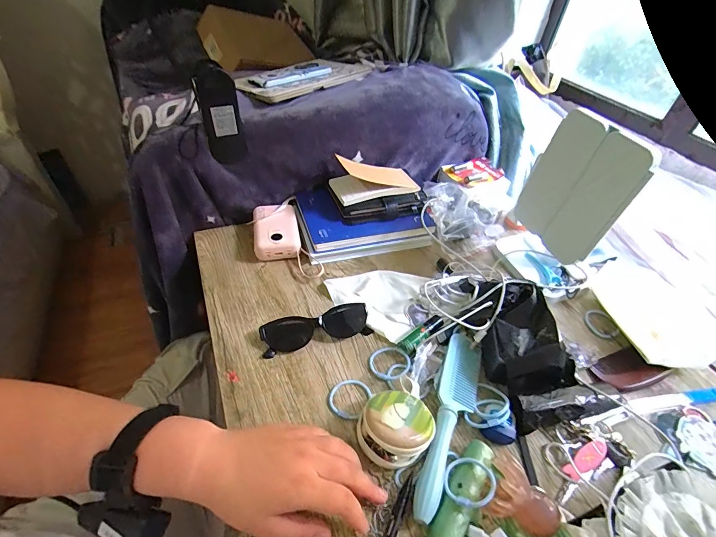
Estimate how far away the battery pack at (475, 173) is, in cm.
73.6
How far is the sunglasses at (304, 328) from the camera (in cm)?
47.0
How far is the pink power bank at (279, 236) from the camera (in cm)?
58.4
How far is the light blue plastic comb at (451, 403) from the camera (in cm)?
39.7
